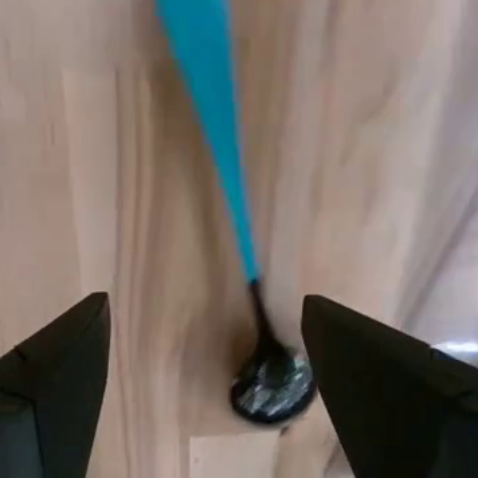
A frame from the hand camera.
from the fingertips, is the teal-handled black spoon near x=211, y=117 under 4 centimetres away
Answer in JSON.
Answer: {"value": false}
